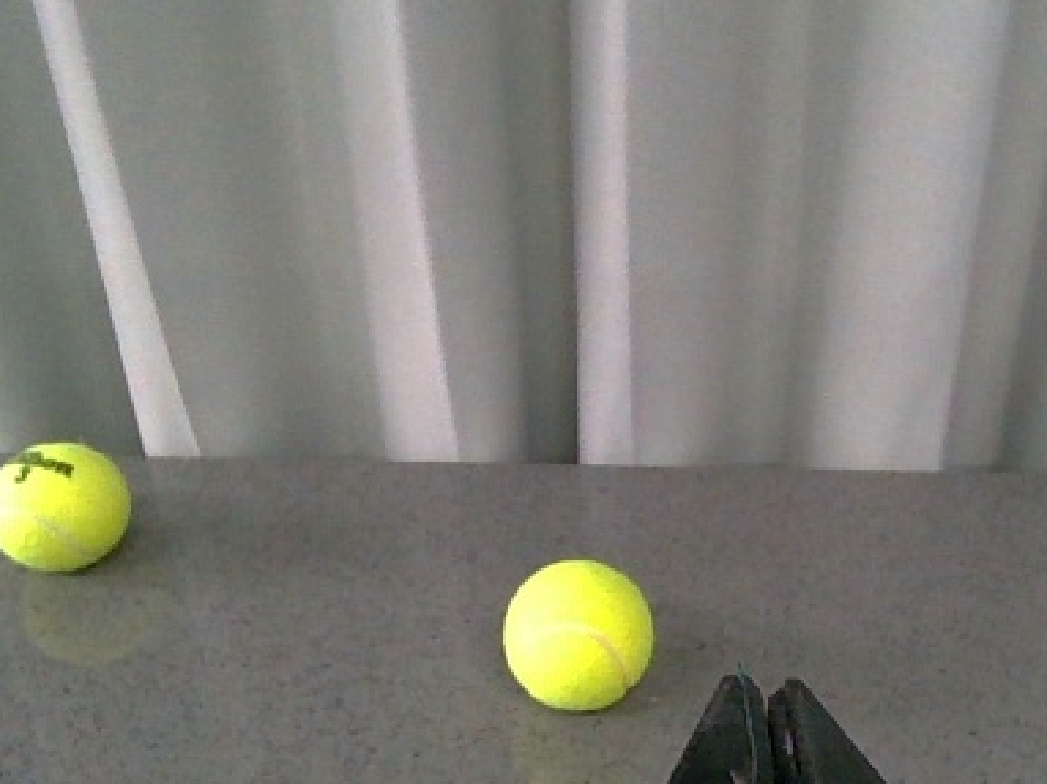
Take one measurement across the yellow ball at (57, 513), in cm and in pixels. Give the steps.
True span ~ 6.8 cm
Edges: (57, 443), (57, 572)
Span in pixels = 572 - 443 = 129 px
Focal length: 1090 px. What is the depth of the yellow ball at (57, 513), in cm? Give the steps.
Distance = focal length * true span / span in pixels = 1090 * 6.8 / 129 = 57.5 cm
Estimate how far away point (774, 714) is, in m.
0.09
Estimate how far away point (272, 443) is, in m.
0.72
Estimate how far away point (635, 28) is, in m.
0.55
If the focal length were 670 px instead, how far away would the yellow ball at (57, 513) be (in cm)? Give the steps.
Distance = focal length * true span / span in pixels = 670 * 6.8 / 129 = 35.3 cm
